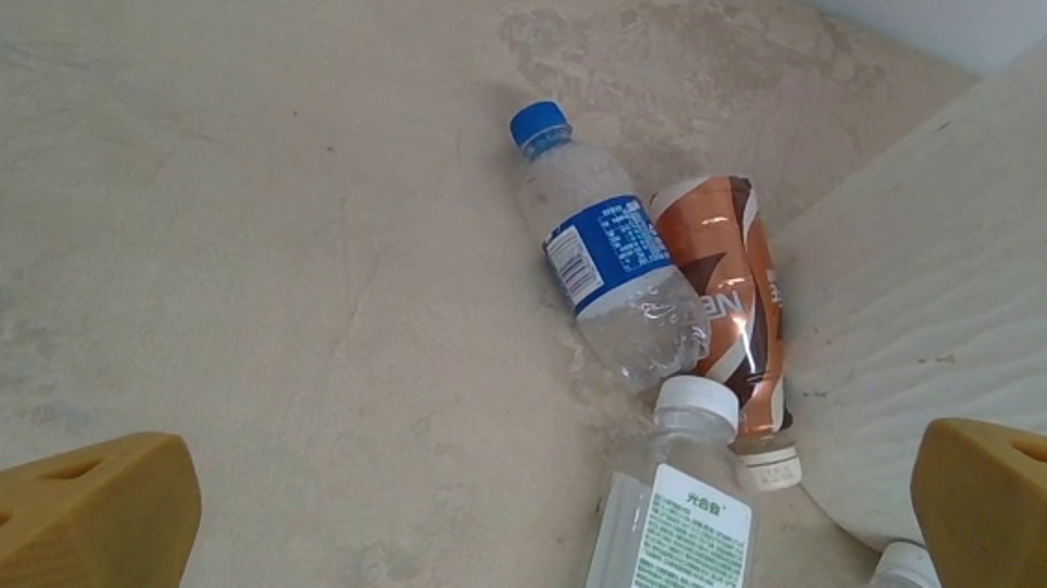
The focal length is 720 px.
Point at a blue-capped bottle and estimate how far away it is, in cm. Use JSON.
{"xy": [642, 318], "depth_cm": 33.3}
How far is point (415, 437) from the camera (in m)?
0.316
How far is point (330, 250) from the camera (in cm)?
33.9
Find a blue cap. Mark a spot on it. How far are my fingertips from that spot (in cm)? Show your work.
Where the fingertips would meet: at (548, 458), depth ≈ 9.4 cm
Blue cap: at (539, 117), depth ≈ 38.8 cm
Forward = object depth − fingertip depth = 38.8 − 9.4 = 29.4 cm
Right of the fingertips ≈ -0.2 cm
Down from the fingertips ≈ -7.6 cm
Total distance = √(forward² + right² + down²) = √(29.4² + (-0.2)² + (-7.6)²) = 30.4 cm
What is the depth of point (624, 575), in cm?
29.1
